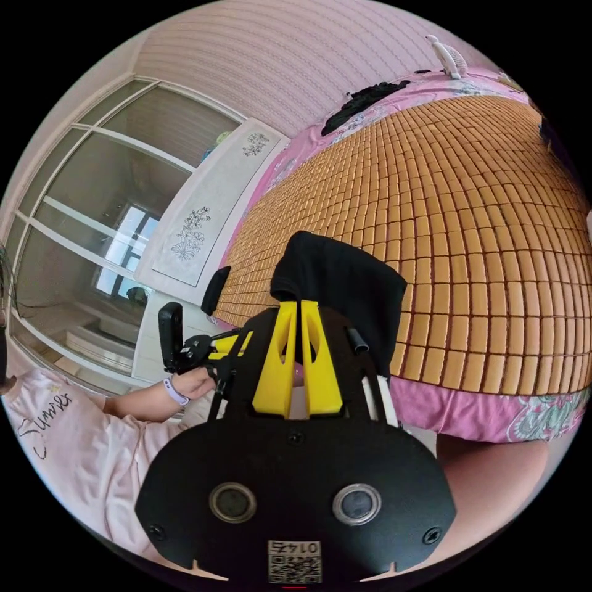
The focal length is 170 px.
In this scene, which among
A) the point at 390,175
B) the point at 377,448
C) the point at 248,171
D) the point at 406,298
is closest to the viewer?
the point at 377,448

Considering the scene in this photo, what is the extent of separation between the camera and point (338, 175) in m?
0.458

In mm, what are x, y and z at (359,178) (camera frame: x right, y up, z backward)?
(177, 332, -377)

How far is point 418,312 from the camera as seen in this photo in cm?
19.2

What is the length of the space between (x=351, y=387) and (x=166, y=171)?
1.895m

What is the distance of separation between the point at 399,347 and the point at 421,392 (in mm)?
64

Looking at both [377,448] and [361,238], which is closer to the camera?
[377,448]

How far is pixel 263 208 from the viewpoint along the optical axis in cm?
92.2

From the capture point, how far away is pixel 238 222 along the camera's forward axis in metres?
1.252

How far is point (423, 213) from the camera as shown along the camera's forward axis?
21.9 cm

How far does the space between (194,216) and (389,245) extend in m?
1.333

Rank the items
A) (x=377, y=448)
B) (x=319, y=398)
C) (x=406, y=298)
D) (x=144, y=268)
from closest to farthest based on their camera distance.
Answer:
1. (x=377, y=448)
2. (x=319, y=398)
3. (x=406, y=298)
4. (x=144, y=268)

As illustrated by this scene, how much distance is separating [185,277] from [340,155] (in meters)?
1.166

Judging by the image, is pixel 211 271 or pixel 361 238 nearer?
pixel 361 238

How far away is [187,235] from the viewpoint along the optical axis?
3.467 feet

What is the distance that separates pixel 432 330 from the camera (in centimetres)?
17.0

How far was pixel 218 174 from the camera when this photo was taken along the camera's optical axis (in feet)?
3.711

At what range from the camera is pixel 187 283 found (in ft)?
3.556

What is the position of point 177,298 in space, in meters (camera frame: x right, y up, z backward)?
(-0.833, 0.027, -1.073)

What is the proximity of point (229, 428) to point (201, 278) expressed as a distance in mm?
1278

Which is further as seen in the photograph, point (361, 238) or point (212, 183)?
point (212, 183)

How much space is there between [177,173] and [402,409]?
1926mm

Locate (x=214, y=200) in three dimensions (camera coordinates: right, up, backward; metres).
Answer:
(-0.625, 0.801, -1.140)
